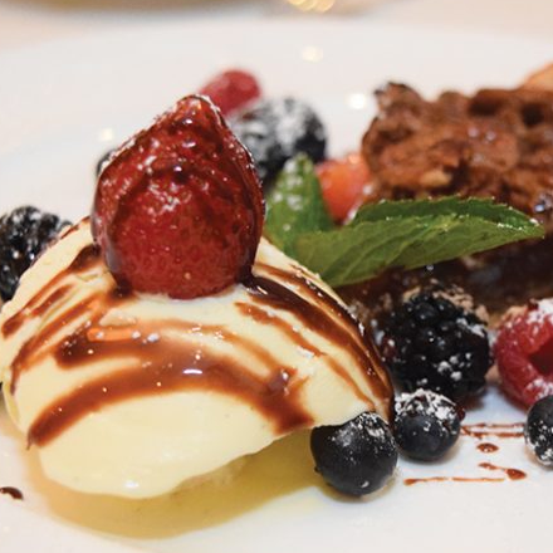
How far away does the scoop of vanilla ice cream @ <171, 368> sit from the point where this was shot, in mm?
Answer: approx. 272mm
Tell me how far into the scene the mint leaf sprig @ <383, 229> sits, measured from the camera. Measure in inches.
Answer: approx. 12.0in
